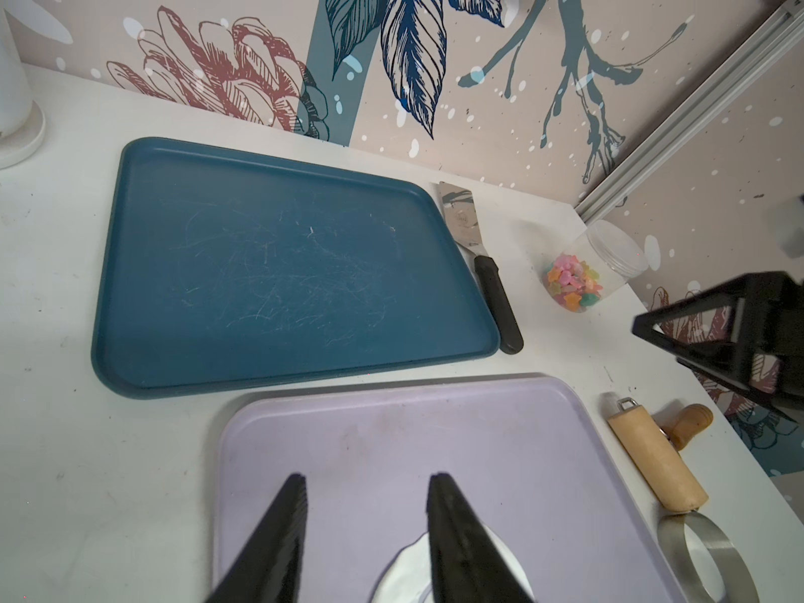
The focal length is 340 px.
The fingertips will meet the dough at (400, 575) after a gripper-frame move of 2 centimetres right, 17 centimetres down and 6 centimetres forward.
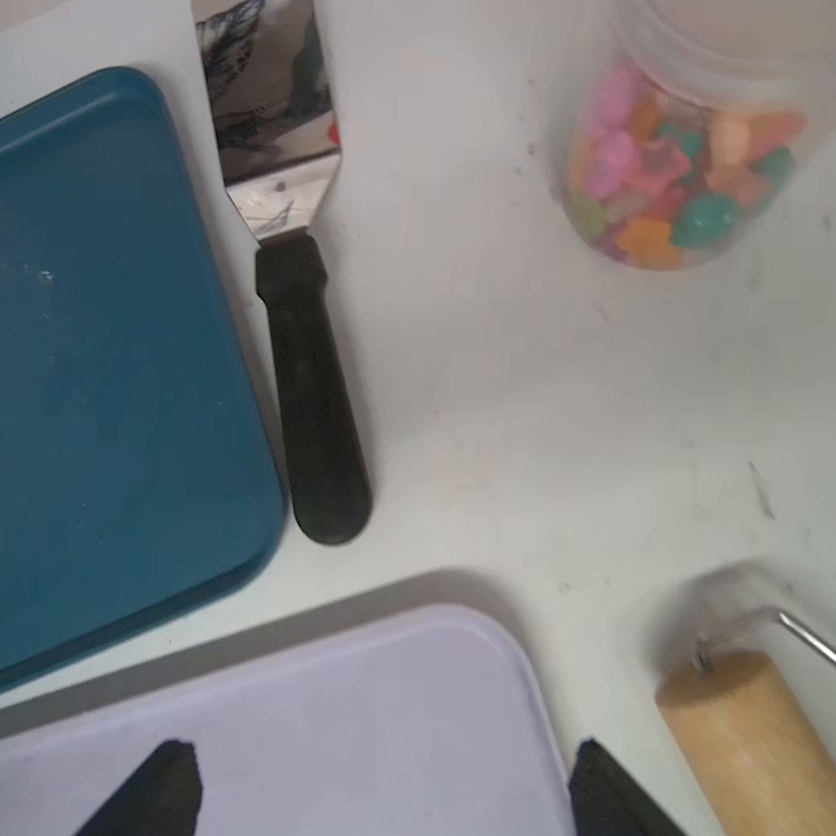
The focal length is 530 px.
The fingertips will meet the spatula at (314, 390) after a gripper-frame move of 3 centimetres left, 1 centimetre up and 15 centimetres forward.
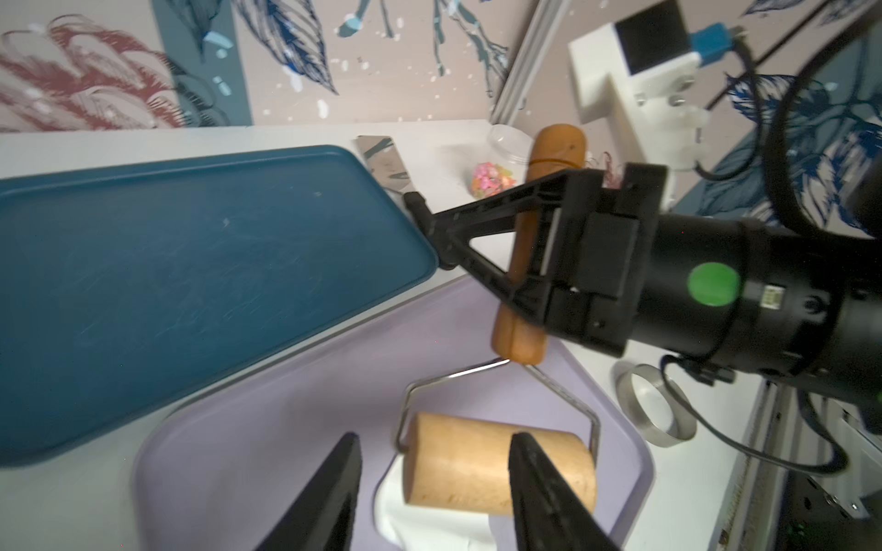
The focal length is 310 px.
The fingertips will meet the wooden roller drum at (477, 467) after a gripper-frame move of 2 centimetres right, 5 centimetres down and 3 centimetres forward.
